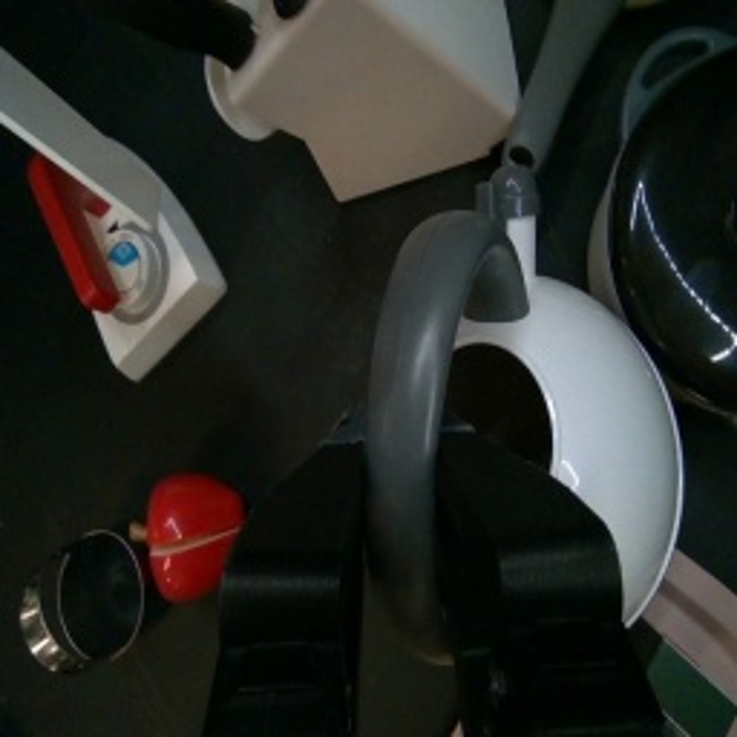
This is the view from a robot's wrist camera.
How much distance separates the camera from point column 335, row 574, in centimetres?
7.2cm.
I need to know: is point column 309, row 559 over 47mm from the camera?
Yes.
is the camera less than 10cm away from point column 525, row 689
Yes.
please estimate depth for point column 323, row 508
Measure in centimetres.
8.6cm.
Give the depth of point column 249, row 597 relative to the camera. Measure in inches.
2.8in.
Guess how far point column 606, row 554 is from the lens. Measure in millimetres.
72mm.
